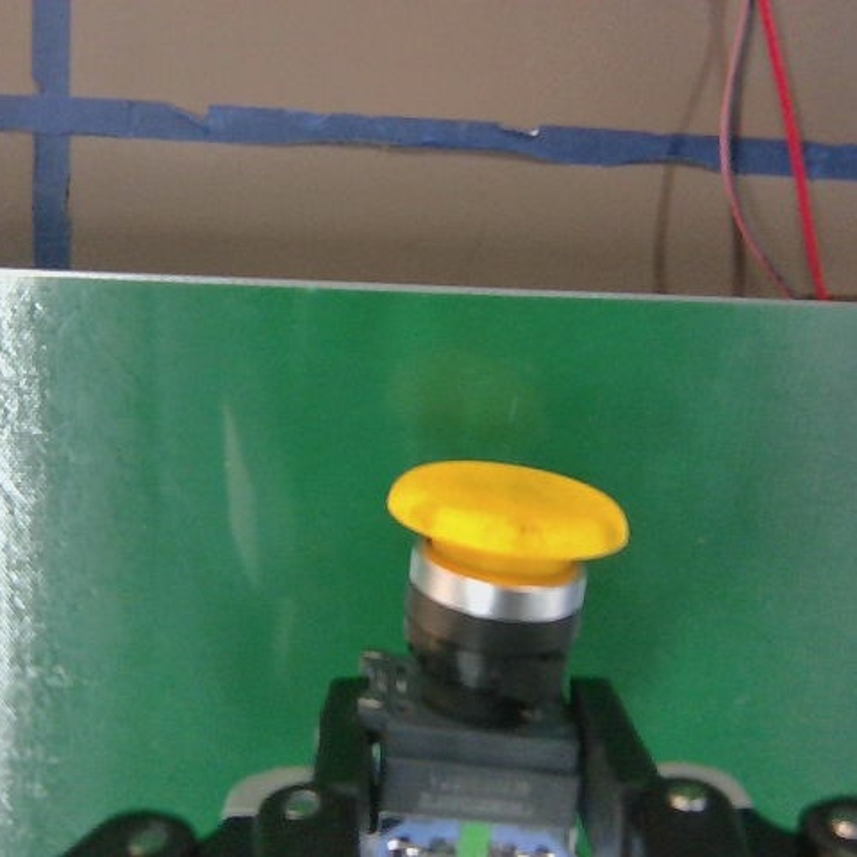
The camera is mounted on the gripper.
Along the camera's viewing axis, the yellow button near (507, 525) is 0.14 m out.
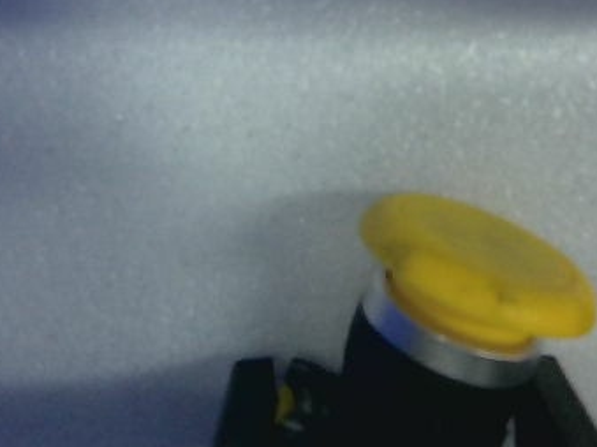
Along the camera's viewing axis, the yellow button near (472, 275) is 0.13 m out.
